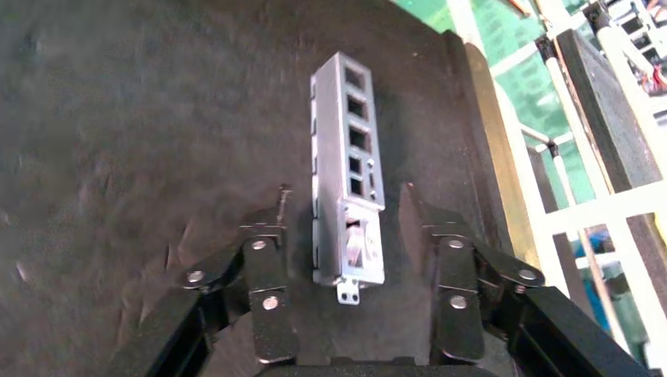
In the real scene, the spot at (x=445, y=247) and the spot at (x=230, y=203) are separated by 9.4 cm, point to point.
The z-distance from the camera to the spot at (x=230, y=203) is 16.4 cm.
In this photo, of the spot at (x=445, y=247) and the spot at (x=330, y=221), the one closer to the camera is the spot at (x=445, y=247).
Between the spot at (x=111, y=37) and the spot at (x=18, y=370), the greater distance from the camera belongs to the spot at (x=111, y=37).
